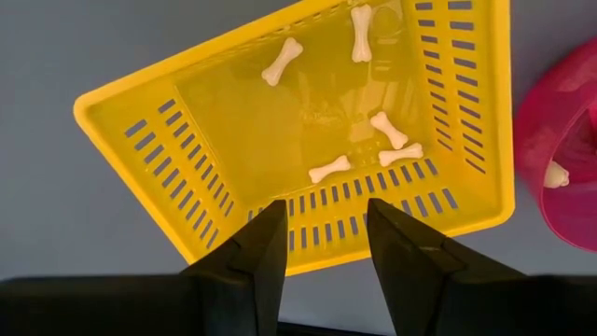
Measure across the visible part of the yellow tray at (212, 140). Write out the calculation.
Physical size: about 15.2 cm
Edges: (124, 180), (509, 86)
Size in the image = sqrt((509 - 124)^2 + (180 - 86)^2) = 396 px
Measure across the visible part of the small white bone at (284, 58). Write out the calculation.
Physical size: about 2.4 cm
Edges: (266, 81), (297, 42)
Size in the image = sqrt((297 - 266)^2 + (81 - 42)^2) = 50 px
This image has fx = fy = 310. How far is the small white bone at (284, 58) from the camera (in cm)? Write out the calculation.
Depth = focal length * physical size / size in the image = 310 * 2.4 / 50 = 14.9 cm
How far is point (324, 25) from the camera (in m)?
0.146
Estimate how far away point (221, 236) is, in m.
0.175
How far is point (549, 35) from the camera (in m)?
0.146
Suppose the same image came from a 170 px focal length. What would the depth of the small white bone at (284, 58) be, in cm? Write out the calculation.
Depth = focal length * physical size / size in the image = 170 * 2.4 / 50 = 8.2 cm
